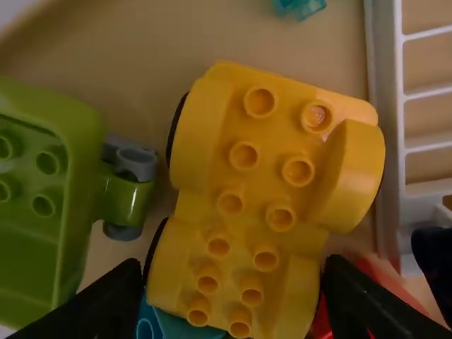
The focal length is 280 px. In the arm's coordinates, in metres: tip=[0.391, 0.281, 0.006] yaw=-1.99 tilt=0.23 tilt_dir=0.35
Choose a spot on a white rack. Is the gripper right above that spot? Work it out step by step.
White rack: pixel (386, 126)
Where the gripper would land: (233, 272)
Gap right in the image: about 0.049 m
Gap up in the image: about 0.048 m
Image right, in the arm's axes = (cos(yaw), sin(yaw)) = (cos(-1.99), sin(-1.99)) = (-0.407, -0.913)
Image up, in the arm's axes = (-sin(yaw), cos(yaw)) = (0.913, -0.407)
Move = gap right * image right + gap up * image up = 0.049 * (-0.407, -0.913) + 0.048 * (0.913, -0.407) = (0.024, -0.064) m
Target = tip + move = (0.391, 0.281) + (0.024, -0.064) = (0.415, 0.217) m
Distance to move = sqrt(0.024^2 + (-0.064)^2) = 0.068 m
Lined up (within 0.02 m)? 0.068 >= 0.02, so no
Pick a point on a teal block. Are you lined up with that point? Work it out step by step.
Teal block: pixel (176, 325)
Where the gripper would land: (233, 272)
Gap right in the image: about -0.018 m
Gap up in the image: about -0.016 m
Image right, in the arm's axes = (cos(yaw), sin(yaw)) = (cos(-1.99), sin(-1.99)) = (-0.407, -0.913)
Image up, in the arm's axes = (-sin(yaw), cos(yaw)) = (0.913, -0.407)
Move = gap right * image right + gap up * image up = -0.018 * (-0.407, -0.913) + (-0.016) * (0.913, -0.407) = (-0.007, 0.023) m
Target = tip + move = (0.391, 0.281) + (-0.007, 0.023) = (0.384, 0.304) m
Distance to move = sqrt((-0.007)^2 + 0.023^2) = 0.024 m
Lined up (within 0.02 m)? 0.024 >= 0.02, so no
